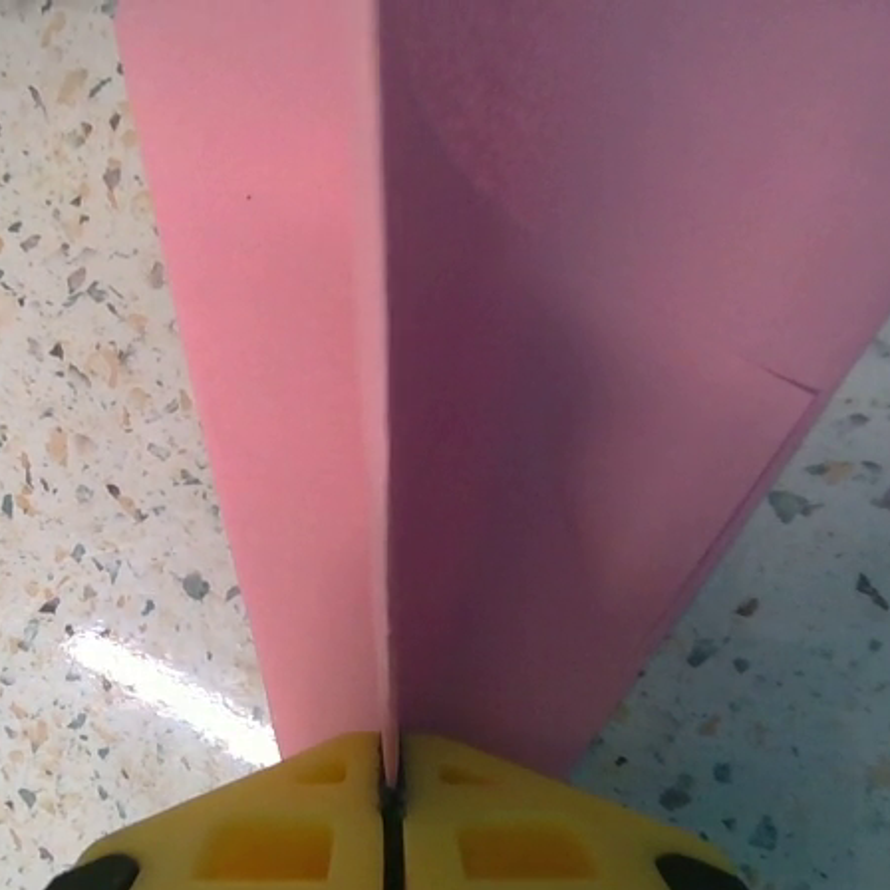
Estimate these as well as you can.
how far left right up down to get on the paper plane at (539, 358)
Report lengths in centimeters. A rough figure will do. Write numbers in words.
Two centimetres to the right, five centimetres up.
